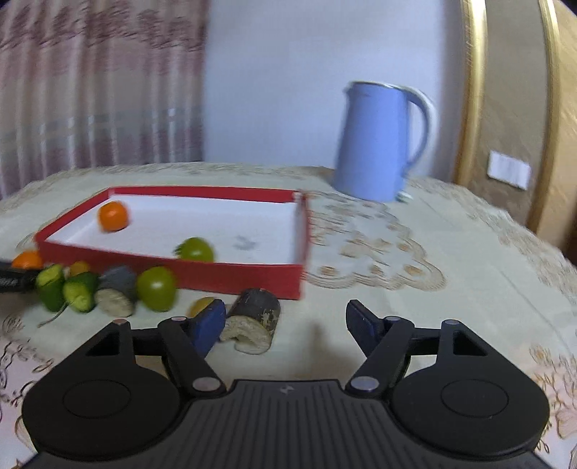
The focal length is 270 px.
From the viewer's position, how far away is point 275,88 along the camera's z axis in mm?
1103

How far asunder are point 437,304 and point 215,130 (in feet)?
4.513

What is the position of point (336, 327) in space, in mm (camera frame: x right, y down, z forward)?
(39, 68, 200)

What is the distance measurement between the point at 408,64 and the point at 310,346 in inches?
43.02

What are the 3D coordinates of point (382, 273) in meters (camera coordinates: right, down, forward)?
(0.103, 0.035, 0.272)

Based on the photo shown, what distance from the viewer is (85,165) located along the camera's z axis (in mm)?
874

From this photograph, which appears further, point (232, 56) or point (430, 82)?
point (232, 56)

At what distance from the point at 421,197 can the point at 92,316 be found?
62.1 cm

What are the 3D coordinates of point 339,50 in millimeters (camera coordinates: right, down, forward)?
(224, -792, 907)

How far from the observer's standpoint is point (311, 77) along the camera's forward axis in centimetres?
101.7

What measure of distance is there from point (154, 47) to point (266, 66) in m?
0.573

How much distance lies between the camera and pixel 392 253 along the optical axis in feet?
1.022

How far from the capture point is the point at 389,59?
0.838 m

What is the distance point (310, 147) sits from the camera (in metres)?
1.154

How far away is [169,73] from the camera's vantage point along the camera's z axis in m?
1.065

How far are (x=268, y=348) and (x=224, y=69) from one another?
1399 millimetres

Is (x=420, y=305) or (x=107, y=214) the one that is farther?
(x=107, y=214)

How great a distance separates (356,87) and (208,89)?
3.549 ft

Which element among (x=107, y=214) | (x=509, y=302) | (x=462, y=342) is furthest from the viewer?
(x=107, y=214)

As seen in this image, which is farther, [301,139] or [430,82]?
[301,139]

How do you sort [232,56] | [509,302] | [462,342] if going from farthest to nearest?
1. [232,56]
2. [509,302]
3. [462,342]

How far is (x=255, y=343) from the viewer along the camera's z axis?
0.538 ft

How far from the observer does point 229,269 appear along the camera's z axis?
8.31 inches
